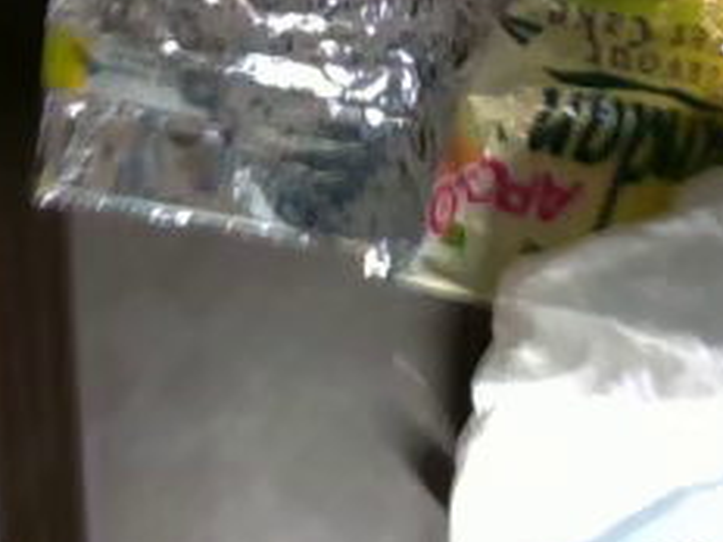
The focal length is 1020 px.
**Let me know whether the point at <26, 182> is farther from the camera than 8cm.
Options: Yes | No**
Yes

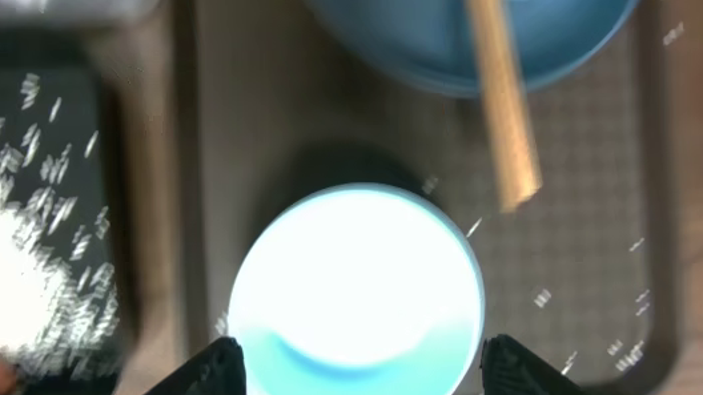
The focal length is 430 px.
**Let me know whether the point at <132, 116> is farther from the camera than 17cm.
Options: No | Yes**
Yes

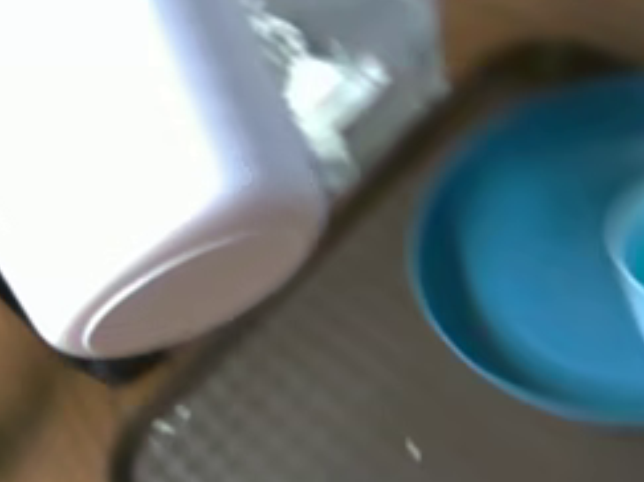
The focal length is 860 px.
**Let me know whether the point at <337, 189> is farther from the camera than 100cm.
Options: Yes | No**
No

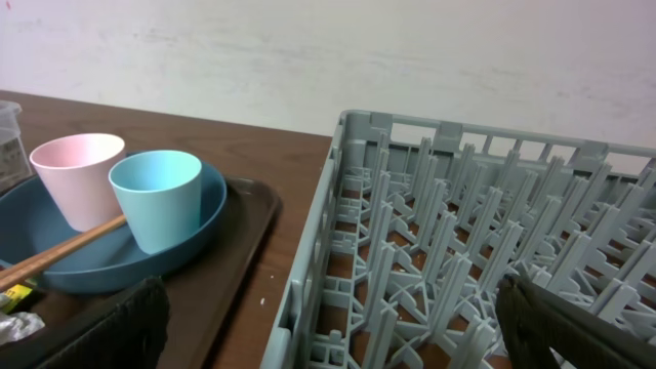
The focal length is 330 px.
**Let me know whether the point at <470, 273> is farther from the camera than 15cm.
Options: No | Yes**
Yes

